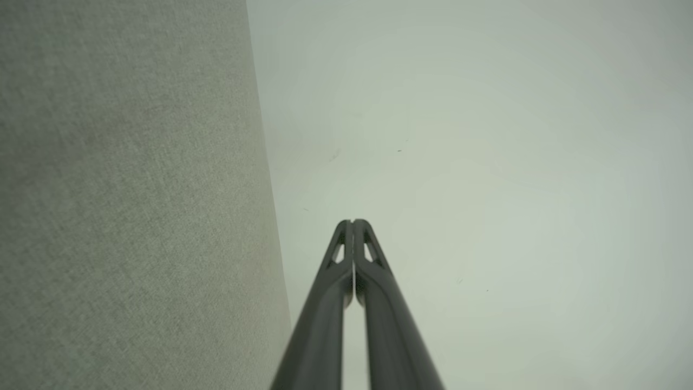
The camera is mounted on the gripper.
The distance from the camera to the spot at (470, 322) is 32.5 in.
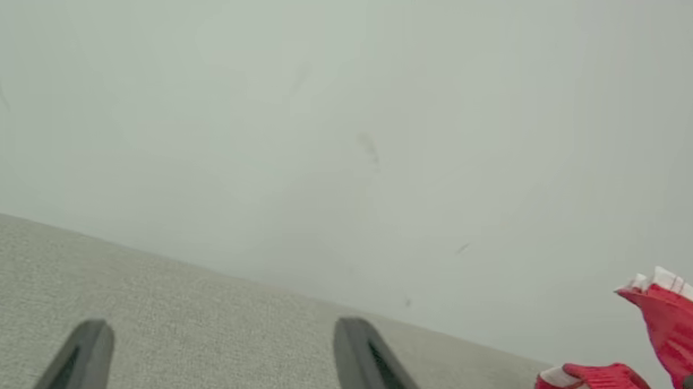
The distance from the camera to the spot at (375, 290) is 27.9 in.
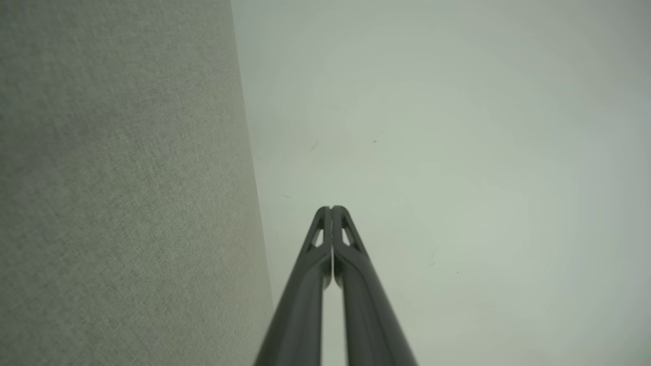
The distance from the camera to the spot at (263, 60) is 21.8 in.
